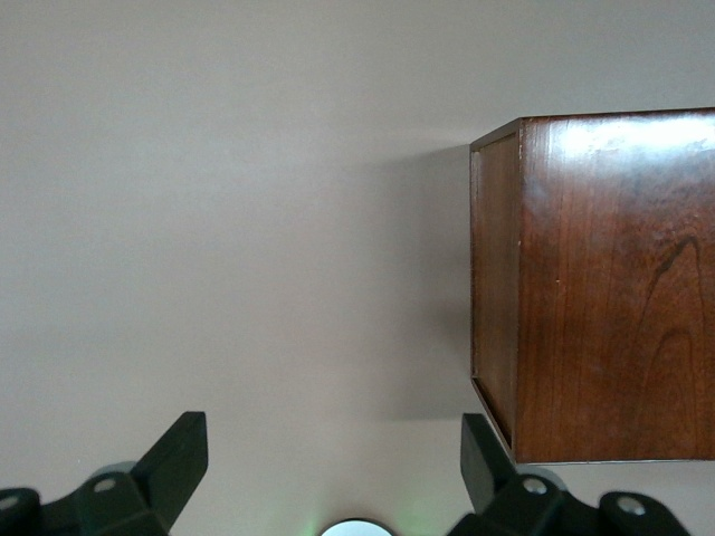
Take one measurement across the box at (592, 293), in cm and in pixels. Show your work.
Real size ≈ 33.6 cm
Edges: (592, 115), (592, 460)
Apparent size = 460 - 115 = 345 px
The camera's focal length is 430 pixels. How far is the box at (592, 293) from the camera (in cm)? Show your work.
Depth = focal length * real size / apparent size = 430 * 33.6 / 345 = 41.9 cm
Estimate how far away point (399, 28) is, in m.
0.568
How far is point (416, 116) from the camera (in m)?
0.587
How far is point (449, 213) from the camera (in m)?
0.609
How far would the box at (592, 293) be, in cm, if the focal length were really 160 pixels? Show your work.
Depth = focal length * real size / apparent size = 160 * 33.6 / 345 = 15.6 cm
